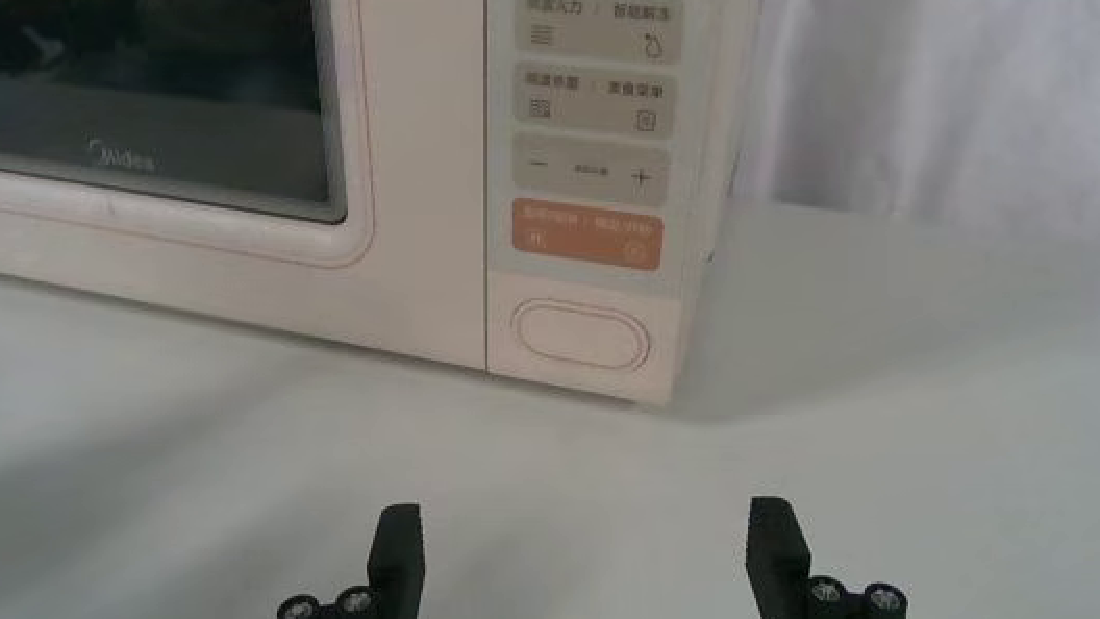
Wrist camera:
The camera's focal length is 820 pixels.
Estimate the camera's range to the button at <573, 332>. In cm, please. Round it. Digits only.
34

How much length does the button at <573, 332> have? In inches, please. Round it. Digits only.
2

